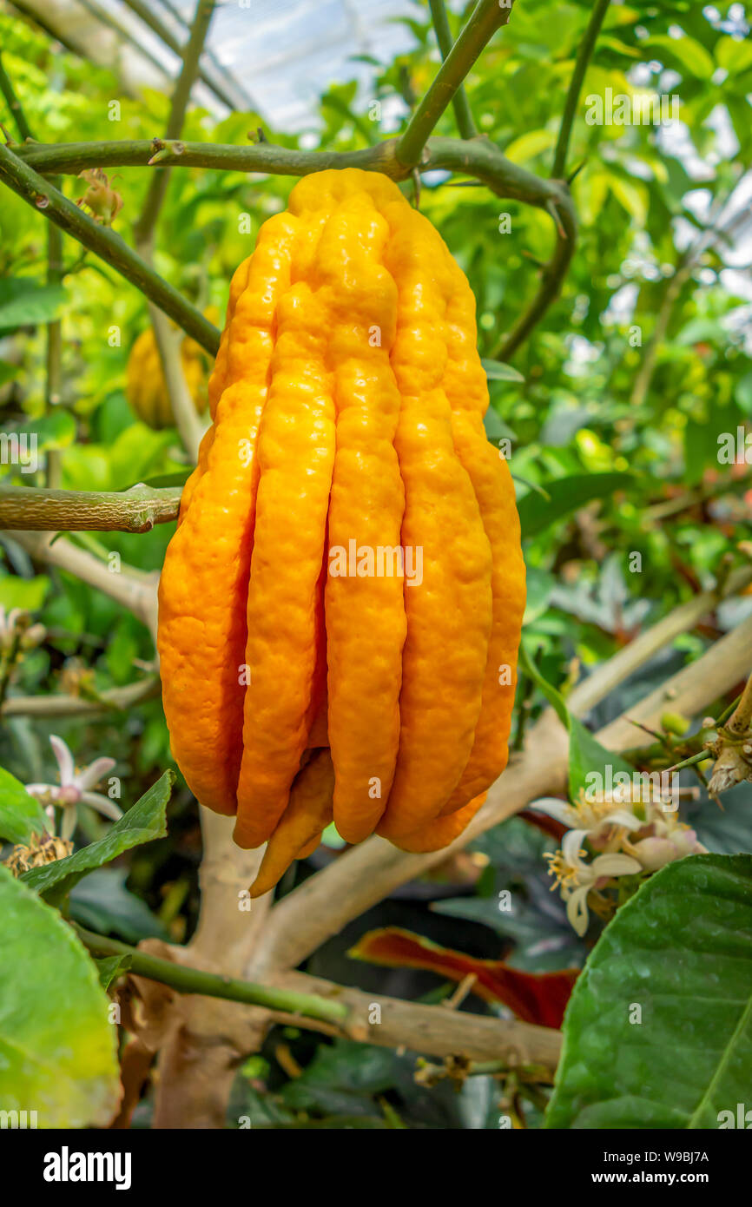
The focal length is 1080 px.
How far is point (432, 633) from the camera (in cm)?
24.0
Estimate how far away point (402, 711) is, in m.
0.246
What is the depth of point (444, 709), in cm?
24.2
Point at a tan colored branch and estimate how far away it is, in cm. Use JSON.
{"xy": [213, 1019], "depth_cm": 36.6}
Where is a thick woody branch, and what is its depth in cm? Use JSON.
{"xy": [431, 1025], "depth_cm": 36.2}
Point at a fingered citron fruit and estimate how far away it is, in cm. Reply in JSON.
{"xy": [346, 544], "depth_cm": 23.5}
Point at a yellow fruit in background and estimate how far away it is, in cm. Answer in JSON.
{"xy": [154, 377], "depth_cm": 56.1}
